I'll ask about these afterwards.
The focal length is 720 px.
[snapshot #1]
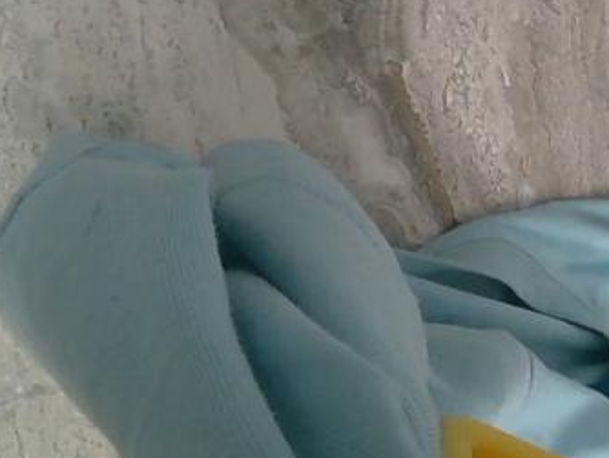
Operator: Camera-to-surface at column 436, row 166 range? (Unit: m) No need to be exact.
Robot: 0.27 m
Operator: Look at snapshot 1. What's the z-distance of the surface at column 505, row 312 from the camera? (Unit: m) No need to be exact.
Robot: 0.28 m
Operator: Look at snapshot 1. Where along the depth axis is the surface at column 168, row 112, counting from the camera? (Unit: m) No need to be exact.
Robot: 0.22 m
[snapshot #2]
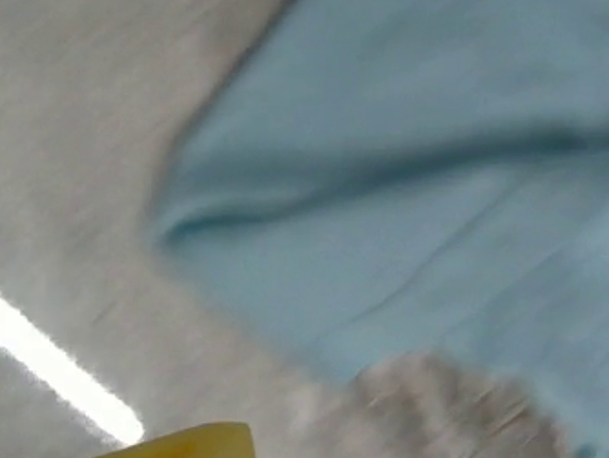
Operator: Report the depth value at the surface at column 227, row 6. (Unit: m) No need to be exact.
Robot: 0.15 m
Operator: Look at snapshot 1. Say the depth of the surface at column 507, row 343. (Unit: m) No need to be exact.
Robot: 0.27 m
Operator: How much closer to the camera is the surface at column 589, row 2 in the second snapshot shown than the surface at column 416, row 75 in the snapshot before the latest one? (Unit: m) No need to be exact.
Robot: 0.09 m
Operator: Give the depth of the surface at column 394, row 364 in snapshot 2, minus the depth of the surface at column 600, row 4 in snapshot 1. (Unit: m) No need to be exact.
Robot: -0.07 m
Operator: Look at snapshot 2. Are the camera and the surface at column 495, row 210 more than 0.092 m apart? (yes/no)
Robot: yes
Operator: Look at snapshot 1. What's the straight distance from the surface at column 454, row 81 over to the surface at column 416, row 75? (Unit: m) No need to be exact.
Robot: 0.02 m
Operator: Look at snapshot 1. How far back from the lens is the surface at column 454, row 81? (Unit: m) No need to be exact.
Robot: 0.27 m
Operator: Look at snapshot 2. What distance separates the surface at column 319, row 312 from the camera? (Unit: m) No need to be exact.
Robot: 0.20 m
